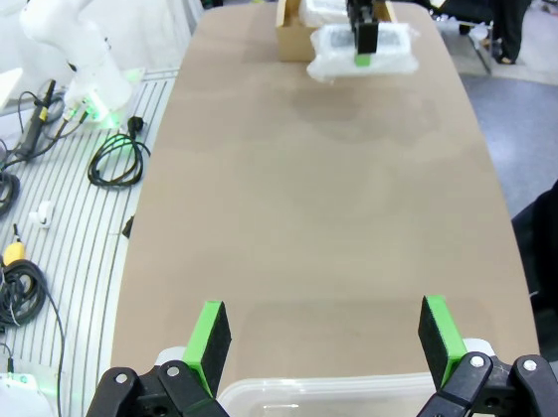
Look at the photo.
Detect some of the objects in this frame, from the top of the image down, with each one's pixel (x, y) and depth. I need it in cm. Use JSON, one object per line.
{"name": "black handheld tool", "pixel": [28, 147], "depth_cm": 74.5}
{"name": "coiled black cable", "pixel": [134, 173], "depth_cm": 73.4}
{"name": "white plastic part", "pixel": [42, 217], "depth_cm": 63.6}
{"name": "yellow plastic part", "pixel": [15, 251], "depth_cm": 60.1}

